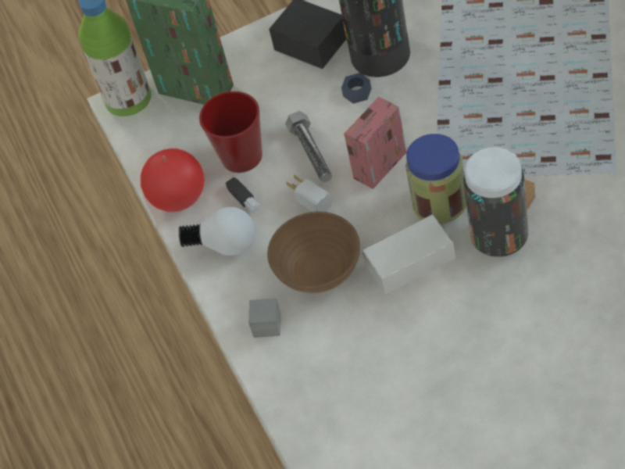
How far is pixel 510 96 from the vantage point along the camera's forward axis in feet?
6.405

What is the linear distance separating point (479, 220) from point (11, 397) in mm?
1206

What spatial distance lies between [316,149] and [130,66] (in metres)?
0.255

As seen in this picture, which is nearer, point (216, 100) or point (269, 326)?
point (269, 326)

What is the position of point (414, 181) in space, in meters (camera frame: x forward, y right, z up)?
(1.801, 0.114, 0.059)

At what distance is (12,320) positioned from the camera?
2.805 metres

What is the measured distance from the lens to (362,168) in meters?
1.878

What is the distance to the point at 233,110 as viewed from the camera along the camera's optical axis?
1938 mm

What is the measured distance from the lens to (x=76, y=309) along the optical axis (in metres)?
2.797

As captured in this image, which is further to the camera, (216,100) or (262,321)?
(216,100)

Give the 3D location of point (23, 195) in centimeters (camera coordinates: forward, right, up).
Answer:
(297.0, -53.4, 7.3)

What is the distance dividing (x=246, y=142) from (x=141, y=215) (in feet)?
3.385

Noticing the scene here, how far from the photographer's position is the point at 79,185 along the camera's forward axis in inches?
116.65

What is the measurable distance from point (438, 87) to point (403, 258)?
28.0cm

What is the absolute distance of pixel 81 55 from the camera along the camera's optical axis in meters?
3.159

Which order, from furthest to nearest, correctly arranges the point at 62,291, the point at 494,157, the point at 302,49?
the point at 62,291 > the point at 302,49 > the point at 494,157

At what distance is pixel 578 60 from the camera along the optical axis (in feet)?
6.461
